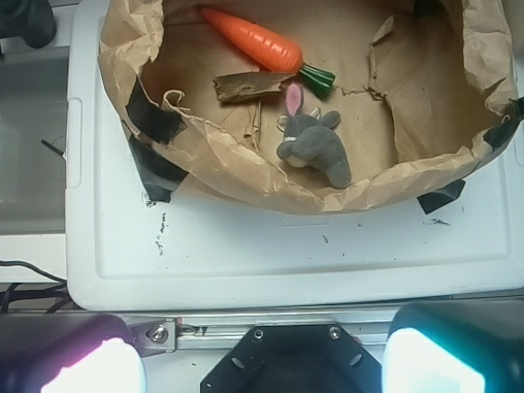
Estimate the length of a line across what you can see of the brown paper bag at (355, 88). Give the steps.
True size ≈ 22.7 cm
Opposite edges: (106, 88), (515, 88)
Apparent size = 515 - 106 = 409 px
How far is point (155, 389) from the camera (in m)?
0.28
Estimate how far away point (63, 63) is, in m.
0.33
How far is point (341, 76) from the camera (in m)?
0.29
